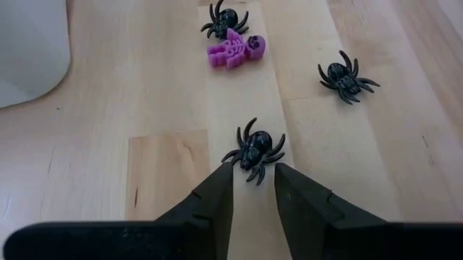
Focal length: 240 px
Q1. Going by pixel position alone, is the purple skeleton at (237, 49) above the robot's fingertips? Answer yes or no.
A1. Yes.

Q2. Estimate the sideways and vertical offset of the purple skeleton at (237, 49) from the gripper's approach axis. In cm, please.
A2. It's 0.8 cm left and 5.4 cm up in the gripper's frame.

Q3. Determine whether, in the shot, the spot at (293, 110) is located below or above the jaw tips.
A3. The spot at (293, 110) appears above the jaw tips in the shot.

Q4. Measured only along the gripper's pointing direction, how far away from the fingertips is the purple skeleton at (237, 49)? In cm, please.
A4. About 4.7 cm along the axis.

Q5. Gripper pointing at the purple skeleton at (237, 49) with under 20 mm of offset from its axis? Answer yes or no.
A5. no

